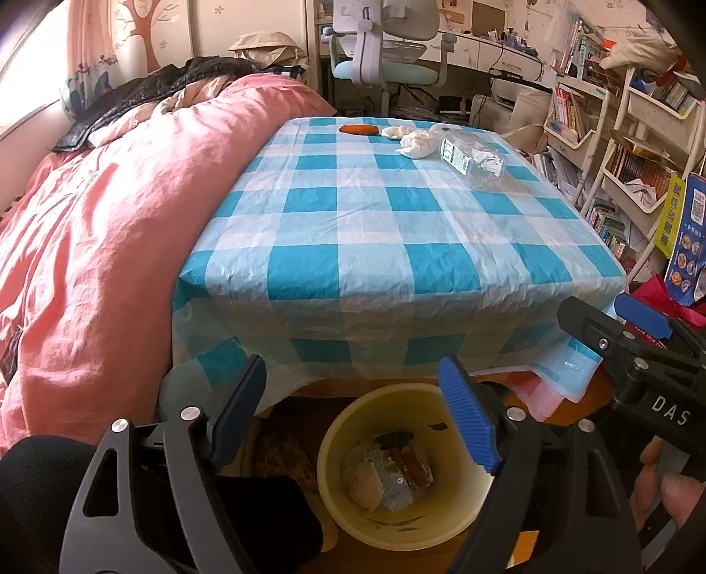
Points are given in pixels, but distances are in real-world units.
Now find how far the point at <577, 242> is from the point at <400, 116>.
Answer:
61.5 inches
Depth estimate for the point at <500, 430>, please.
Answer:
2.6 inches
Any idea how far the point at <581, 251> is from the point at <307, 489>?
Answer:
20.8 inches
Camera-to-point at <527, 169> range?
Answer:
15.0 inches
